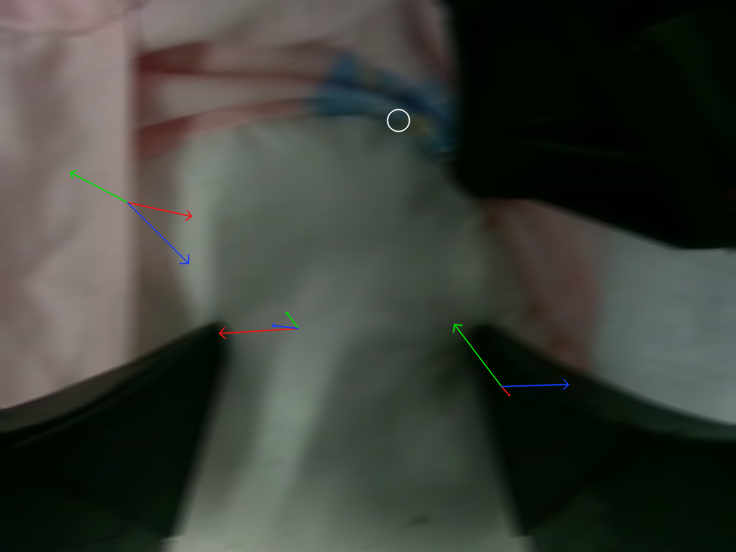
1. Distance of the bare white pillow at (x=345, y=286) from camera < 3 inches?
No.
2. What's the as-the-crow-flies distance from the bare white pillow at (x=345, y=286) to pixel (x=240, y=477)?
2.9 inches.
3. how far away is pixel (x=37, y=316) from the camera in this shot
6.0 inches.
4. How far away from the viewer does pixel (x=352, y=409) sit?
5.5 inches.
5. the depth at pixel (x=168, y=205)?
5.7 inches.
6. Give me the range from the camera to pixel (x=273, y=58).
5.3 inches.
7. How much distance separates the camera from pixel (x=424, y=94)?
5.2 inches.
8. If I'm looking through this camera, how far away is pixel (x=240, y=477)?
5.8 inches.
